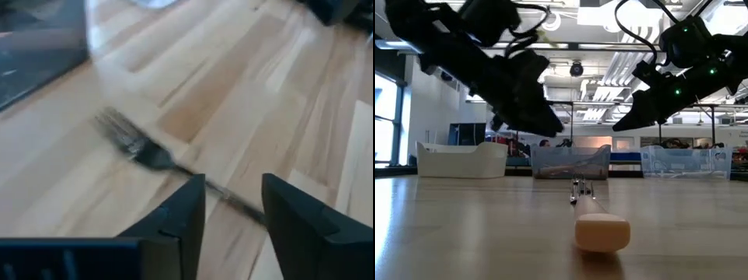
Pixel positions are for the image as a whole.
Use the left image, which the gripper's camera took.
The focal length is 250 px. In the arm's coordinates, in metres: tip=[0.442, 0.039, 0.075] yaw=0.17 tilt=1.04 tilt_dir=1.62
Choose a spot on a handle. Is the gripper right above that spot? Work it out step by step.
Handle: pixel (223, 197)
Spot straight below the gripper: (204, 245)
Error right in the picture ≈ 0.013 m
Error up in the picture ≈ 0.037 m
Picture right, in the arm's axes = (cos(yaw), sin(yaw)) = (cos(0.17), sin(0.17)) = (0.986, 0.169)
Picture up, in the arm's axes = (-sin(yaw), cos(yaw)) = (-0.169, 0.986)
Move = error right * picture right + error up * picture up = 0.013 * (0.986, 0.169) + 0.037 * (-0.169, 0.986) = (0.007, 0.039) m
Target = tip + move = (0.442, 0.039) + (0.007, 0.039) = (0.449, 0.078) m
Length of the move = sqrt(0.007^2 + 0.039^2) = 0.040 m
Lined up (within 0.02 m)? 0.040 >= 0.02, so no
